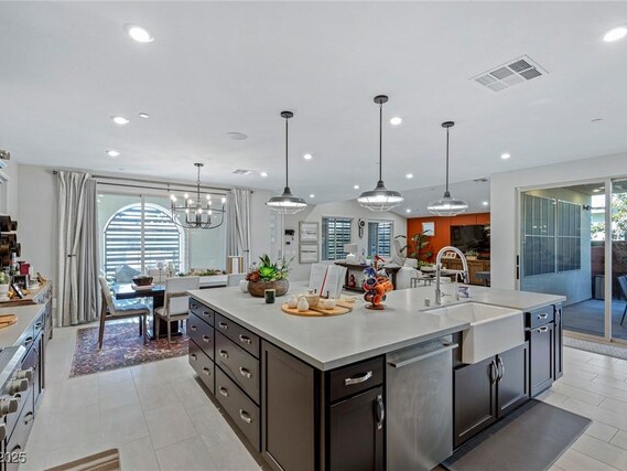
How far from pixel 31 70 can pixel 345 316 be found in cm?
281

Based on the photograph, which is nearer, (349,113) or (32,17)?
(32,17)

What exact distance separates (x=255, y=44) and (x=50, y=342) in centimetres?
499

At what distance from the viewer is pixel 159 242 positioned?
258 inches

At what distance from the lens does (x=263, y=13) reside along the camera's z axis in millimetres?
1727

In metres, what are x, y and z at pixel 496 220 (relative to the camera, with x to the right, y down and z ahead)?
(3.21, -0.27, 5.66)

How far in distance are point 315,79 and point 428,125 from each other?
1491 millimetres

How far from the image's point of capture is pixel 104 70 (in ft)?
7.56

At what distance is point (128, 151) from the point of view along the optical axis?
4.47 m

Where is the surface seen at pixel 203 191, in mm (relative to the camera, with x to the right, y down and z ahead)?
(-2351, -945, 6971)

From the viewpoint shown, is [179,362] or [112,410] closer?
[112,410]

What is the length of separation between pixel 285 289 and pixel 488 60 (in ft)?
8.06

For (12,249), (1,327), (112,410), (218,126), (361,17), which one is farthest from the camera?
(12,249)

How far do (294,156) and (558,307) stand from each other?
3.52 meters

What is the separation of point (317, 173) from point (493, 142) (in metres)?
2.87

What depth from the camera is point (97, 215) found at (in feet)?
19.3

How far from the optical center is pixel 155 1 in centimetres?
164

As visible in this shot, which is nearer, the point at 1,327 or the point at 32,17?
the point at 32,17

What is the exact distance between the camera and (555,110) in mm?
2983

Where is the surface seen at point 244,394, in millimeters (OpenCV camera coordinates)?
(-474, 1087, 2233)

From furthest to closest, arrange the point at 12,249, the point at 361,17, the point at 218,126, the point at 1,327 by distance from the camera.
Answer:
1. the point at 12,249
2. the point at 218,126
3. the point at 1,327
4. the point at 361,17

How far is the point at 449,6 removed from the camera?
1.66 metres

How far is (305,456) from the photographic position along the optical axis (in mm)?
1584
